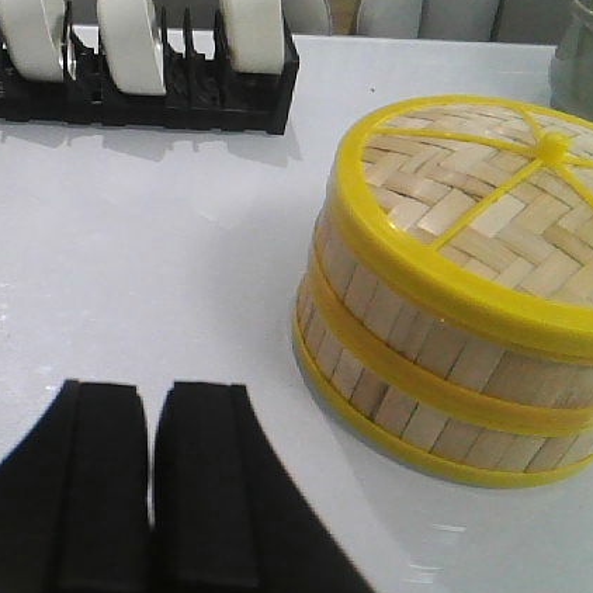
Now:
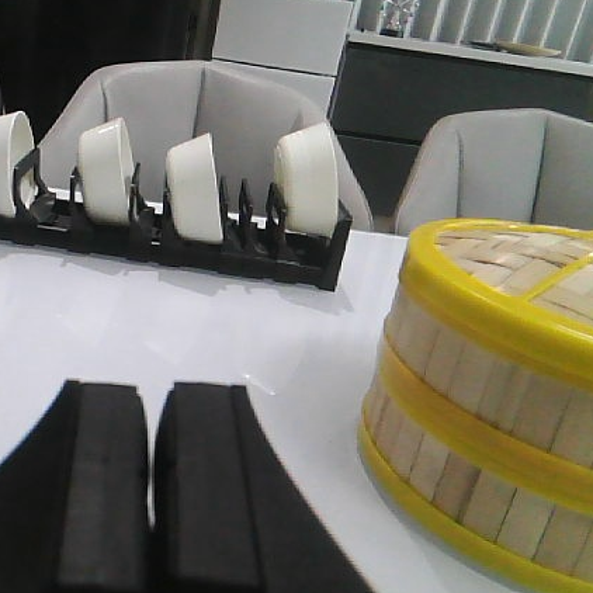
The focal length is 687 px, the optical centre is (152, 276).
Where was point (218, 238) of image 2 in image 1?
[161, 90]
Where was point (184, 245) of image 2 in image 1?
[127, 101]
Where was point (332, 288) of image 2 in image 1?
[281, 131]
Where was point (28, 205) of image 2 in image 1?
out of view
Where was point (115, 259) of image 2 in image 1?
[57, 122]
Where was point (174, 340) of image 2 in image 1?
[121, 229]
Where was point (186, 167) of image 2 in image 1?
[118, 20]
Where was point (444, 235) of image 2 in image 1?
[372, 144]
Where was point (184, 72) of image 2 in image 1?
out of view
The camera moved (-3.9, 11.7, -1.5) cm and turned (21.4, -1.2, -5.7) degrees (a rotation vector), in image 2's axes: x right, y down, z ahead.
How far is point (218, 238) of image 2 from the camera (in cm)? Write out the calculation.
In image 1: (161, 90)
Lens distortion: small
Corrected for the turn = (161, 90) rotated by (-21.4, 1.2, 5.7) degrees = (180, 353)
Disparity in y = 353 − 238 = 115 px
Pixels from centre = 353 − 276 = 77 px
Depth = (focal length × move down − pixels from centre × move ahead) / disparity = (687 × 11.7 − 77 × (-1.5)) / 115 = (8037.9 − (-115.5)) / 115 = 8153.4 / 115 = 70.9 cm
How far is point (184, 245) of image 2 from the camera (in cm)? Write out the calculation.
In image 1: (127, 101)
Lens distortion: small
Corrected for the turn = (127, 101) rotated by (-21.4, 1.2, 5.7) degrees = (146, 360)
Disparity in y = 360 − 245 = 115 px
Pixels from centre = 360 − 276 = 84 px
Depth = (focal length × move down − pixels from centre × move ahead) / disparity = (687 × 11.7 − 84 × (-1.5)) / 115 = (8037.9 − (-126)) / 115 = 8163.9 / 115 = 71.0 cm
